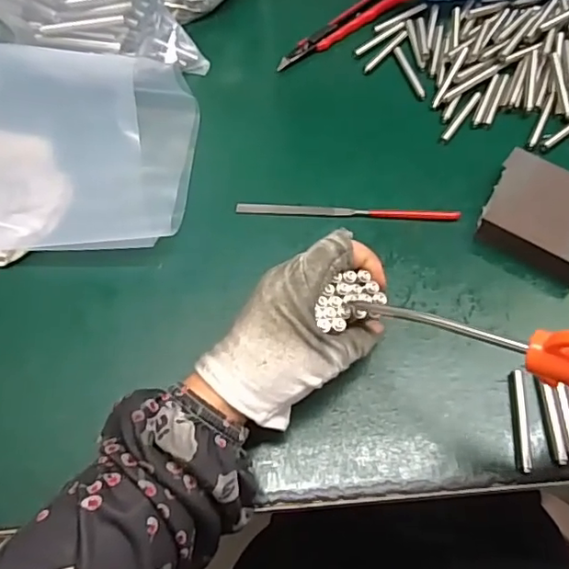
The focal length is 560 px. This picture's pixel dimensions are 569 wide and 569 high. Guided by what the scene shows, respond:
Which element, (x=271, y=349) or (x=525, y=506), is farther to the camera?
(x=525, y=506)

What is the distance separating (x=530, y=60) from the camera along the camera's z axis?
440 mm

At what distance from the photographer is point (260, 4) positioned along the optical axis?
0.568 meters

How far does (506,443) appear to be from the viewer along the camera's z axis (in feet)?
1.078

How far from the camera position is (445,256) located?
38.3 cm

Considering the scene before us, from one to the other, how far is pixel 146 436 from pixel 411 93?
1.090 ft

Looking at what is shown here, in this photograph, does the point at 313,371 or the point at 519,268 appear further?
the point at 519,268

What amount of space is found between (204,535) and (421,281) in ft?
0.656

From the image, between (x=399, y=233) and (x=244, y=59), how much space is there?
281mm

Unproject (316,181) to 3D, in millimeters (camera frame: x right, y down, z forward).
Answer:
(26, -79, 425)

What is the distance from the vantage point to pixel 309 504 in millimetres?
325

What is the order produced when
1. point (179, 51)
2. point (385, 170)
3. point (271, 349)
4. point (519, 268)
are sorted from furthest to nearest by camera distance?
point (179, 51)
point (385, 170)
point (519, 268)
point (271, 349)

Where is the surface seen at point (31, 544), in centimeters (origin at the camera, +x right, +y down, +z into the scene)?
(-11.3, 11.7, 27.8)

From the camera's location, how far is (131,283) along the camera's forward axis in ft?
1.284

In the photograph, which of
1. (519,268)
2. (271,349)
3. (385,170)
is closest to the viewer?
(271,349)

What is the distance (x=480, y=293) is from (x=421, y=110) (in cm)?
16.7

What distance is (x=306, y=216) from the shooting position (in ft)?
1.342

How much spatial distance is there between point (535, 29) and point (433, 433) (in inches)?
13.64

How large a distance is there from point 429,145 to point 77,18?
0.279 meters

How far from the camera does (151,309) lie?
0.383m

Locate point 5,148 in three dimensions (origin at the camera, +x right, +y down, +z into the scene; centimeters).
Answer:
(-20.3, -10.1, 42.9)

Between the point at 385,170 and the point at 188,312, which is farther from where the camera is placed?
the point at 385,170

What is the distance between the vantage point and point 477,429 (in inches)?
13.13
